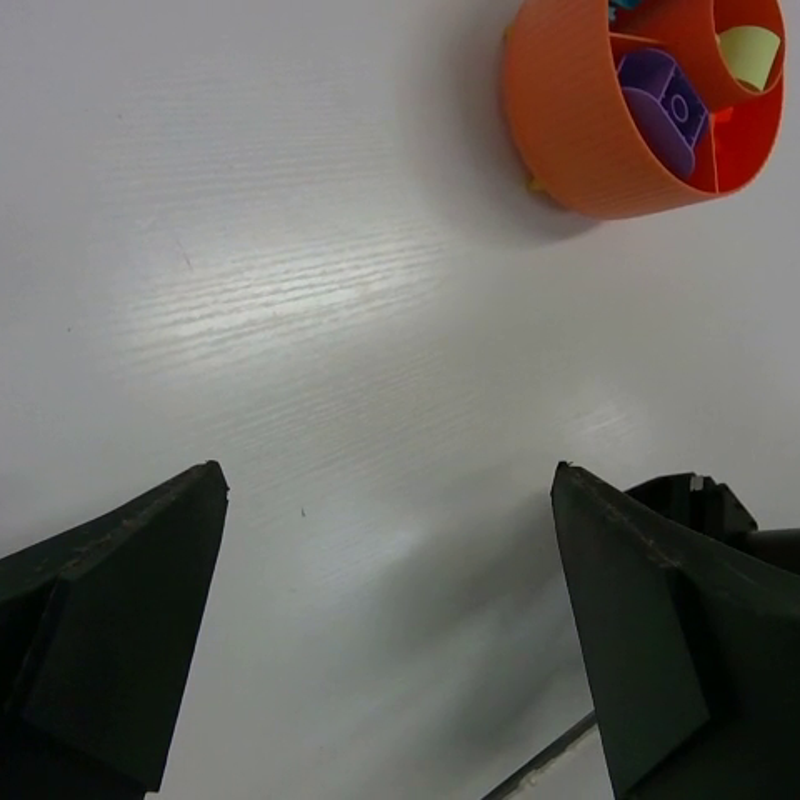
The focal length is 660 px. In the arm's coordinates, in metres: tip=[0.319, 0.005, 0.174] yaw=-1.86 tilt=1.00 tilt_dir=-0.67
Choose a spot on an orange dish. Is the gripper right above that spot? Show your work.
Orange dish: at (575, 117)
Going straight down, the gripper lands at: (212, 452)
Gap right in the picture ≈ 0.161 m
Gap up in the picture ≈ 0.163 m
Picture right, in the arm's axes = (cos(yaw), sin(yaw)) = (cos(-1.86), sin(-1.86)) = (-0.285, -0.958)
Picture up, in the arm's axes = (-sin(yaw), cos(yaw)) = (0.958, -0.285)
Move = gap right * picture right + gap up * picture up = 0.161 * (-0.285, -0.958) + 0.163 * (0.958, -0.285) = (0.110, -0.201) m
New position = tip + move = (0.319, 0.005) + (0.110, -0.201) = (0.429, -0.196) m
Distance to move = sqrt(0.110^2 + (-0.201)^2) = 0.229 m
Lined up (within 0.02 m)? 0.229 >= 0.02, so no
